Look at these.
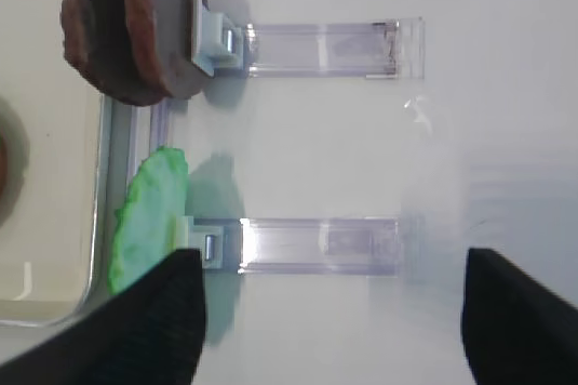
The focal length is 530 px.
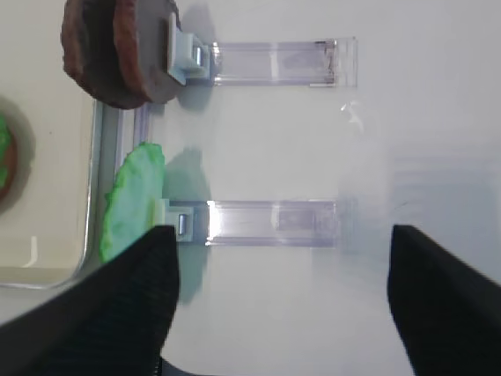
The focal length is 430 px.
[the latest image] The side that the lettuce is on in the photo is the left.
